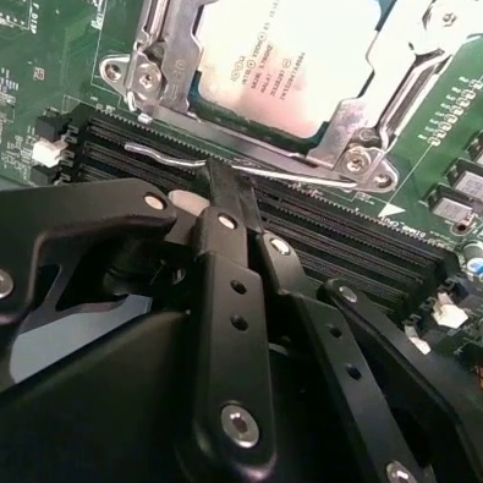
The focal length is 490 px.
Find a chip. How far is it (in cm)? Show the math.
Location: (302, 51)
Opposite edges: (203, 16), (366, 78)
Apparent size = sqrt((366 - 203)^2 + (78 - 16)^2) = 174 px
Physical size ≈ 4.9 cm
Distance = focal length * physical size / apparent size = 490 * 4.9 / 174 = 13.8 cm
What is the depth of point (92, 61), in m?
0.16
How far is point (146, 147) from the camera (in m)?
0.17
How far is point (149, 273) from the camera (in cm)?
11.2
